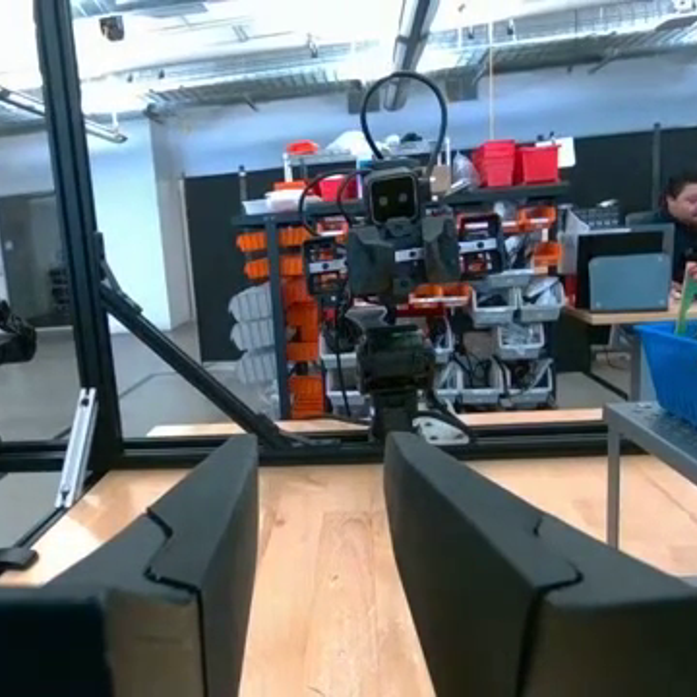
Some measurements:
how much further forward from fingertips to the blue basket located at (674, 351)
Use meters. 0.258
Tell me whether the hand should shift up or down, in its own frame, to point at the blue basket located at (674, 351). down
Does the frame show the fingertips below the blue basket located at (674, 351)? Yep.
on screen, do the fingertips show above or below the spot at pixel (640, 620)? Above.
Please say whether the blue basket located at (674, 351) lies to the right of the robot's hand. Yep.
